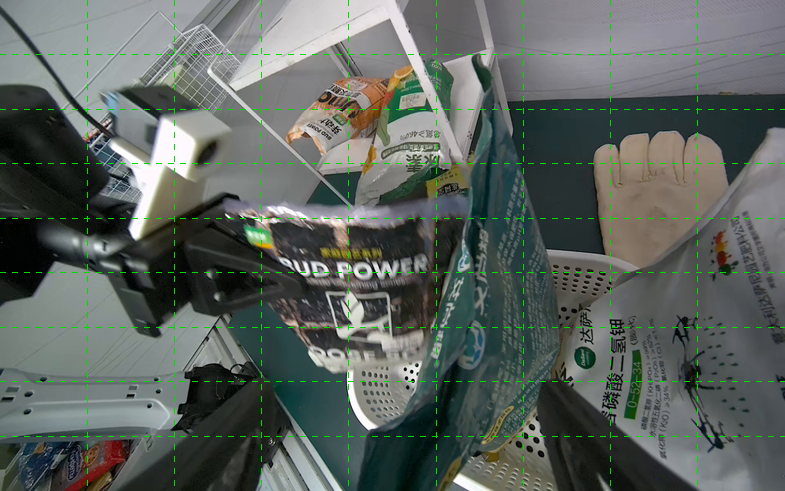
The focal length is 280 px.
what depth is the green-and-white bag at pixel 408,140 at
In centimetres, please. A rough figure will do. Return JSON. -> {"result_cm": 36}
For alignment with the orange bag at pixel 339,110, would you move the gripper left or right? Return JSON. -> {"result": "left"}
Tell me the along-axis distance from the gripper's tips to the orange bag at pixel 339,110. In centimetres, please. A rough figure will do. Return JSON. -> {"result_cm": 38}
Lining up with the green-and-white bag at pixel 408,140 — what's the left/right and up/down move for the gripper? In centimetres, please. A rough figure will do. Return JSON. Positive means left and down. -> {"left_cm": -1, "down_cm": -4}
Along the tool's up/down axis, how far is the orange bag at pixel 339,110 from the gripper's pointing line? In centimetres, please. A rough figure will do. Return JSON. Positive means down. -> {"down_cm": -7}
